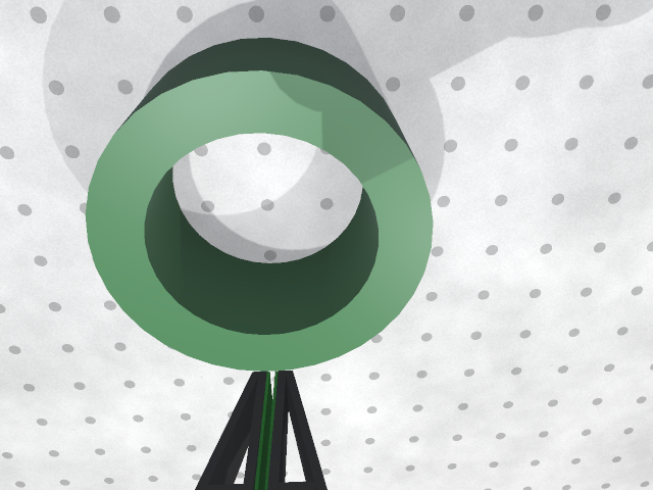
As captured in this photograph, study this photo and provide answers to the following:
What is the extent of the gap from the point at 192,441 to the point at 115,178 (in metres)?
0.182

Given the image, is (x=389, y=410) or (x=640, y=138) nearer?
(x=640, y=138)

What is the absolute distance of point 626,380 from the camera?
28.9 cm

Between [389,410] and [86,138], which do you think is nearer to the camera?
[86,138]

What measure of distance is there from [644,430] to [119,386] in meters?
0.286

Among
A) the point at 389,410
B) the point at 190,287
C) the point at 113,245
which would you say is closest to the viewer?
the point at 113,245

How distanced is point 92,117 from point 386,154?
0.113 metres

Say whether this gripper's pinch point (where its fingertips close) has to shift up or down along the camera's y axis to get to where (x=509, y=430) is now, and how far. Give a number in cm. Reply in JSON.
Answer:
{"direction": "down", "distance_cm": 7.3}

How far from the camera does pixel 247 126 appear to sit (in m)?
0.160

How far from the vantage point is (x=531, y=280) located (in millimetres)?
253

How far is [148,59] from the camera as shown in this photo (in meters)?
0.195

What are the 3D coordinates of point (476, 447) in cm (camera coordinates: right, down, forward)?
(8.5, 11.4, 31.1)

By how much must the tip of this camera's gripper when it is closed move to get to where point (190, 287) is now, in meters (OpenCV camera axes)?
(-0.039, -0.014, 0.088)

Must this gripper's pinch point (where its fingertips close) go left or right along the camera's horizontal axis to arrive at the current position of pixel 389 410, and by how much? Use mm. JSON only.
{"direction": "right", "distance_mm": 44}

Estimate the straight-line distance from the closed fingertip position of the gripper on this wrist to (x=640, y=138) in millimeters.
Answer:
186

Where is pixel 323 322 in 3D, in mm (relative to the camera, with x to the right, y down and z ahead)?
(-1, 28, 198)

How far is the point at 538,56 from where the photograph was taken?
20.1 centimetres

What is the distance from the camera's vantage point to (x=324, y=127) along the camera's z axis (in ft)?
0.528

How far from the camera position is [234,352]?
203mm

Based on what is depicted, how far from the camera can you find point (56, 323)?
0.252 metres

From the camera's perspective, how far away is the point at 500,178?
22.5 centimetres

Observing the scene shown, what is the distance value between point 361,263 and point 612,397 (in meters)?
0.185

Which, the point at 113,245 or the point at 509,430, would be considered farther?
the point at 509,430

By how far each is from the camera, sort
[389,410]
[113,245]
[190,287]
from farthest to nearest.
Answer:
[389,410] → [190,287] → [113,245]

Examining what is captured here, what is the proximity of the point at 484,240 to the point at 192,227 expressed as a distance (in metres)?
0.125

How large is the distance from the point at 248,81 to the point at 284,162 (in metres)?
0.066

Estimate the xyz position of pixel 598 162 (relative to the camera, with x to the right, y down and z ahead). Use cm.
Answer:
(11.1, -3.3, 22.4)
